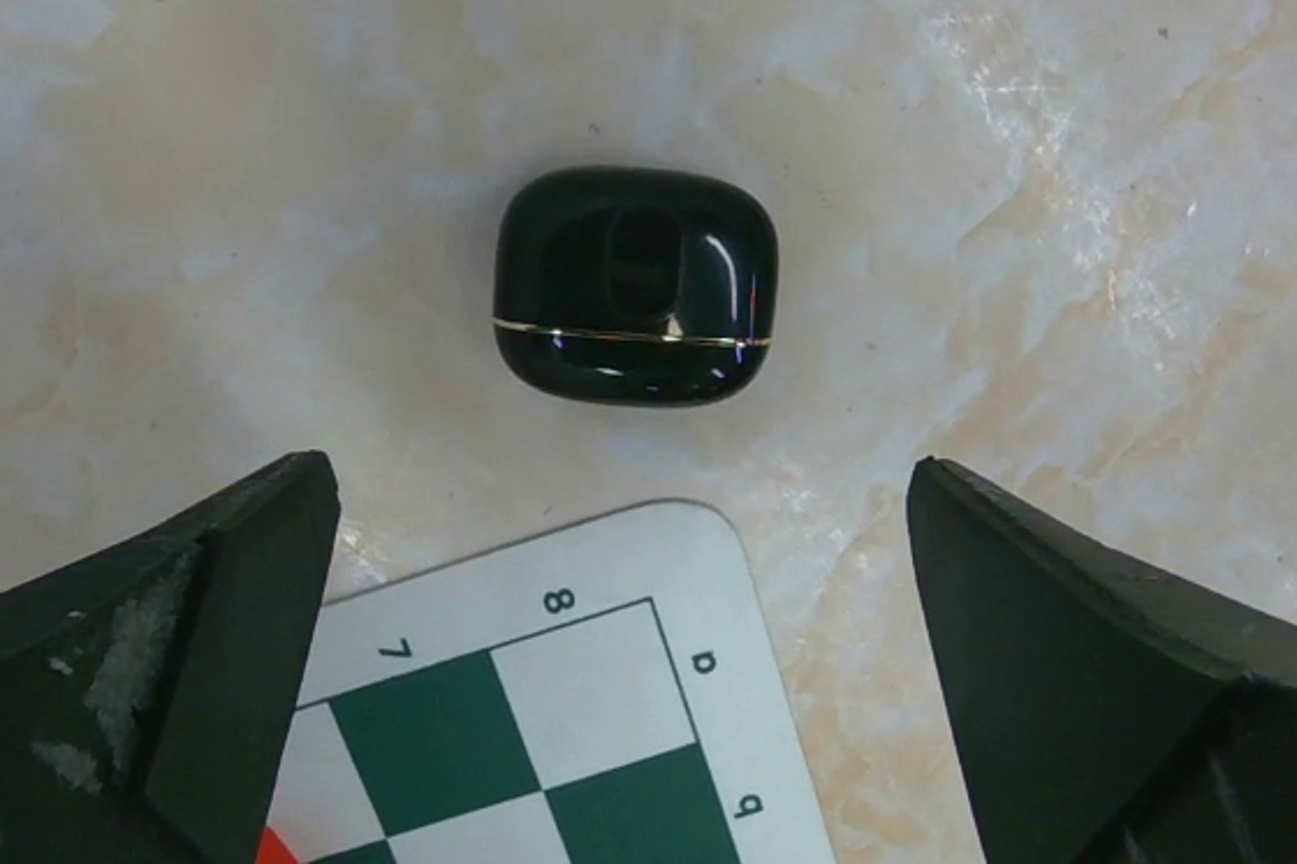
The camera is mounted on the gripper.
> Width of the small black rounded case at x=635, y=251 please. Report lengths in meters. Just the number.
0.052
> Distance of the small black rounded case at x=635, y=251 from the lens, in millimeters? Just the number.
181
